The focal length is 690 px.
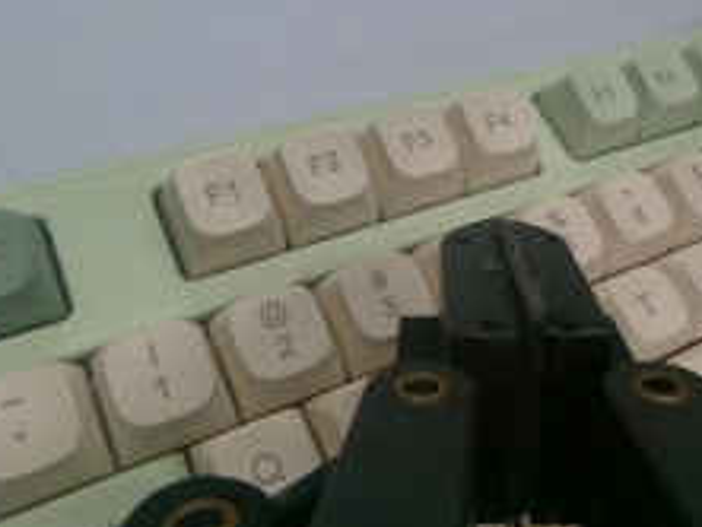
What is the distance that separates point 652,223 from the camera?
5.20 inches

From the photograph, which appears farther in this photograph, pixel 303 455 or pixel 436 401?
pixel 303 455

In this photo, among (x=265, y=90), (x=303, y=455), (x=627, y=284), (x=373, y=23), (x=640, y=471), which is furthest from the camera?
(x=373, y=23)

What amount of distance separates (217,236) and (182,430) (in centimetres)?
3.2

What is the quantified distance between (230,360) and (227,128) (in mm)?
88

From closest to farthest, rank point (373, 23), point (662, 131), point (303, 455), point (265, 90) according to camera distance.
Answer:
point (303, 455)
point (662, 131)
point (265, 90)
point (373, 23)

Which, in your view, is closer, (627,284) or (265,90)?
(627,284)

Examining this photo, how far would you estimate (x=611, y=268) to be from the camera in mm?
132

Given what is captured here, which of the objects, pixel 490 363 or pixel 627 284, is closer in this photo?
pixel 490 363

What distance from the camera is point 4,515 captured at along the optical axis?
0.323 feet

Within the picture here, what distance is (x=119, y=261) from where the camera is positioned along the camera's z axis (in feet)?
0.399

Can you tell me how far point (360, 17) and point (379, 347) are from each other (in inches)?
5.20

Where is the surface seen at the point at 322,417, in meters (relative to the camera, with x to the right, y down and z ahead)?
(-0.004, 0.024, 0.108)

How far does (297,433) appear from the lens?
0.344ft

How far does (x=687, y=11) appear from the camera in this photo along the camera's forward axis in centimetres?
23.7

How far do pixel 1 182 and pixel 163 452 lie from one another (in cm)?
9.1

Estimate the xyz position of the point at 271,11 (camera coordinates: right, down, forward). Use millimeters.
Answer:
(-23, -75, 208)

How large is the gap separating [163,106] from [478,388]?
13.4 centimetres

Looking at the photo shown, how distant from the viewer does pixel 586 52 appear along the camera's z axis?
0.711 feet

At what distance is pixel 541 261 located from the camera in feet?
0.284

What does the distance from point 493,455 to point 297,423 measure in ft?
0.124

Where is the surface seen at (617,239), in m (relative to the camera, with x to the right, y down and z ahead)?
(0.052, -0.005, 0.130)

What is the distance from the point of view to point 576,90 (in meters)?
0.145
